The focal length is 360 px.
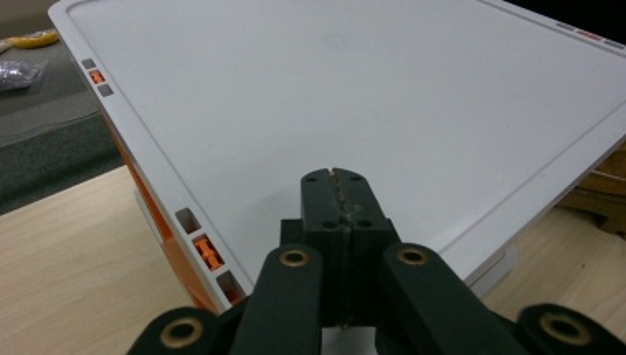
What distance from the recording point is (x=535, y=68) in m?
0.18

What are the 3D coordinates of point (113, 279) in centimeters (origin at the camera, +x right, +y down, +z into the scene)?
(-15.4, 7.9, 27.1)

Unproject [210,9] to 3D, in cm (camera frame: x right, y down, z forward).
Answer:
(-6.1, -10.0, 20.9)

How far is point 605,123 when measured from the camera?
15.2 centimetres

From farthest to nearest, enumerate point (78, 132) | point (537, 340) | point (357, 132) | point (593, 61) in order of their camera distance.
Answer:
point (78, 132), point (593, 61), point (357, 132), point (537, 340)

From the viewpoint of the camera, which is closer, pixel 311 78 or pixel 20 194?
pixel 311 78

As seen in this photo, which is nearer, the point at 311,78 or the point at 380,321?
the point at 380,321

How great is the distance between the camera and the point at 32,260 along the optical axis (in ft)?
0.91

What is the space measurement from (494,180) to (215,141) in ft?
0.34

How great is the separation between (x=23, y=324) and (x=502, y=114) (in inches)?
12.82

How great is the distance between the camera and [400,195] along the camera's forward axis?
0.344ft

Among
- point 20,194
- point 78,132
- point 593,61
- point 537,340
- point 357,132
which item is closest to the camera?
point 537,340

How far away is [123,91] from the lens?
0.495 ft

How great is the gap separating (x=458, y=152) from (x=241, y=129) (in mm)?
84

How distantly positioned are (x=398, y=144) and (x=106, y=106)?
11.8 centimetres

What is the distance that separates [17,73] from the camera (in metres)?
1.46

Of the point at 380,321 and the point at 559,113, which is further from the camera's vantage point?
the point at 559,113

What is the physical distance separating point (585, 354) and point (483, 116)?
0.12 meters

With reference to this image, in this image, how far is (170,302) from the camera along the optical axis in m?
0.26

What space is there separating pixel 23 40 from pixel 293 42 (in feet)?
6.75

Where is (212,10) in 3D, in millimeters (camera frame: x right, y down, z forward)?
(-60, -99, 208)

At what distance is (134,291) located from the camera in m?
0.27

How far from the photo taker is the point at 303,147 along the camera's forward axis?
0.441 feet
